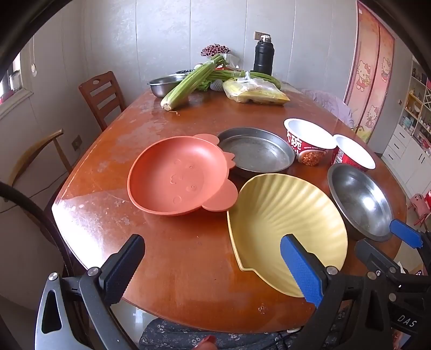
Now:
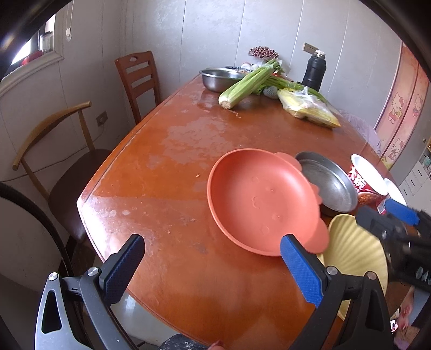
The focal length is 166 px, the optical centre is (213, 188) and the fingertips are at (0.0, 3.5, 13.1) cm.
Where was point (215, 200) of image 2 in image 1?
[133, 186]
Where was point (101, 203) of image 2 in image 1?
[67, 203]
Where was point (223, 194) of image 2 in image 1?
[144, 179]
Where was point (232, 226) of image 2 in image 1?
[147, 202]
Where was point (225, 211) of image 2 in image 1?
[144, 192]
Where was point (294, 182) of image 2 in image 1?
[210, 155]
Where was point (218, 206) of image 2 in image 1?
[136, 189]
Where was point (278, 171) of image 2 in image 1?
[197, 150]
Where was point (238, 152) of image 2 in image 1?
[160, 143]
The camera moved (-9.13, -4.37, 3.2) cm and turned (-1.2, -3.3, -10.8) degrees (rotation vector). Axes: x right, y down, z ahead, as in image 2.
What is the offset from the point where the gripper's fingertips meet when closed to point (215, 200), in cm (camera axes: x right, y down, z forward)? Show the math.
Match in image 1: (133, 186)
Lens distortion: too large to triangulate
Depth by eye ≈ 17.6 cm
Right of the camera = (x − centre x) × depth ÷ focal length = (215 − 213) × 17.6 ÷ 166 = 0.2 cm
Down from the camera = (y − centre y) × depth ÷ focal length = (200 − 188) × 17.6 ÷ 166 = 1.3 cm
From the fingertips = (right, down, depth) − fingertips = (0.2, 1.3, 17.6) − (0.0, 3.5, 13.1) = (0.2, -2.2, 4.5) cm
Would the fingertips close on that exact spot? no
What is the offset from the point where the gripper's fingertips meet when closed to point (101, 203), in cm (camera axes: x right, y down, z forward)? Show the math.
Match in image 1: (67, 203)
Lens distortion: too large to triangulate
Depth by eye ≈ 17.9 cm
Right of the camera ≈ -14.5 cm
Down from the camera ≈ 1.9 cm
From the fingertips = (right, down, depth) − fingertips = (-14.5, 1.9, 17.9) − (0.0, 3.5, 13.1) = (-14.5, -1.6, 4.8) cm
Would the fingertips close on that exact spot? no
